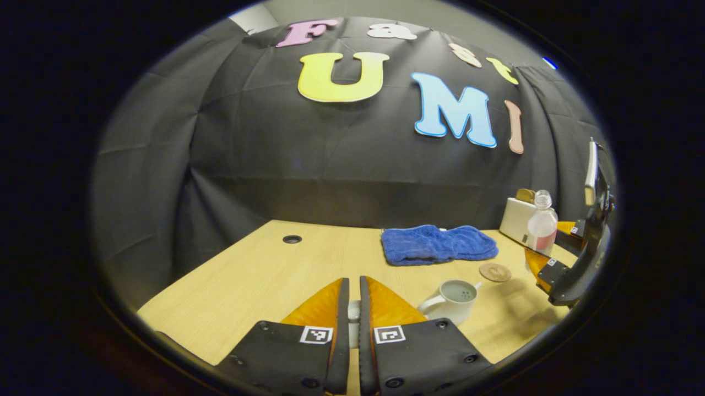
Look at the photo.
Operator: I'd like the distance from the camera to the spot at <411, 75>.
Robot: 0.496 metres
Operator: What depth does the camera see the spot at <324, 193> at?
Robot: 0.605 metres
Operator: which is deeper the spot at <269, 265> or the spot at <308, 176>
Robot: the spot at <308, 176>
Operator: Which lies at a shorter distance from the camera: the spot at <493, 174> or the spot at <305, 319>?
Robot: the spot at <305, 319>
